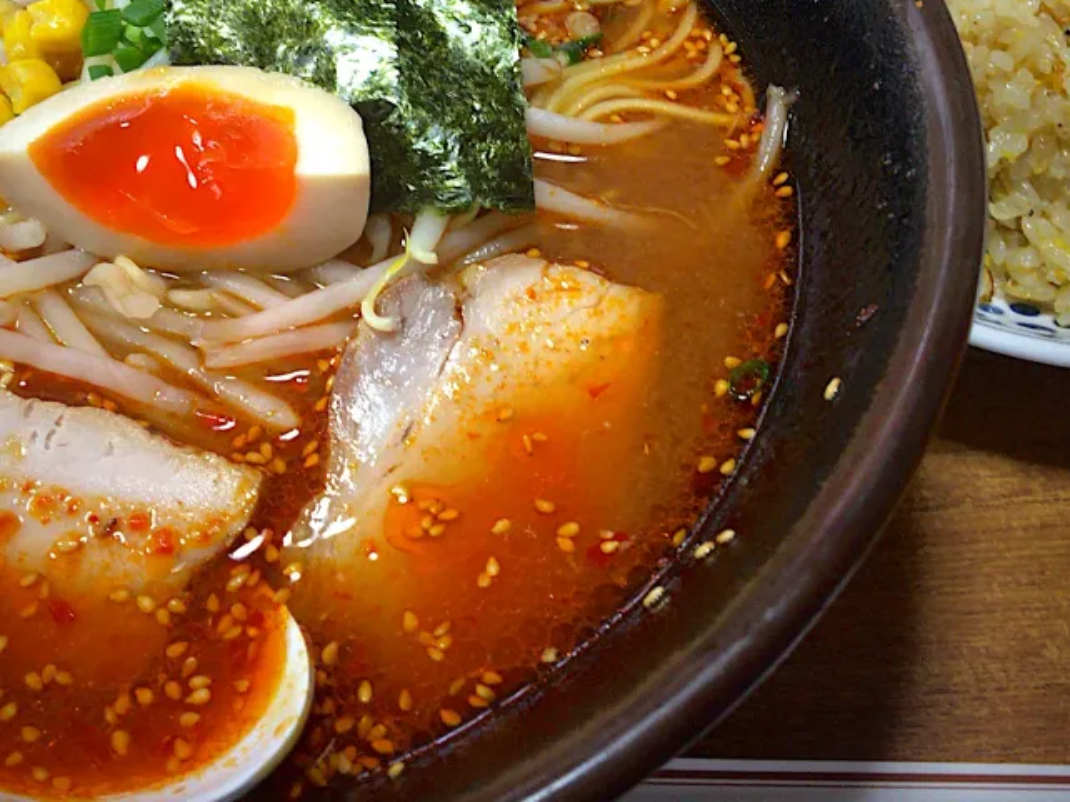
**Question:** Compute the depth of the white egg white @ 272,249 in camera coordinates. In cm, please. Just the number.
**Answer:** 22.5

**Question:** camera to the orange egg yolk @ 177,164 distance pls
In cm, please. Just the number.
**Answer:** 22.2

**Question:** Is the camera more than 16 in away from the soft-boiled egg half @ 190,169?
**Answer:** no

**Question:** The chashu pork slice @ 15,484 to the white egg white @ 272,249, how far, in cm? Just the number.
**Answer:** 4.6

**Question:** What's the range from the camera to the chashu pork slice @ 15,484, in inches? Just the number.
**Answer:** 8.2

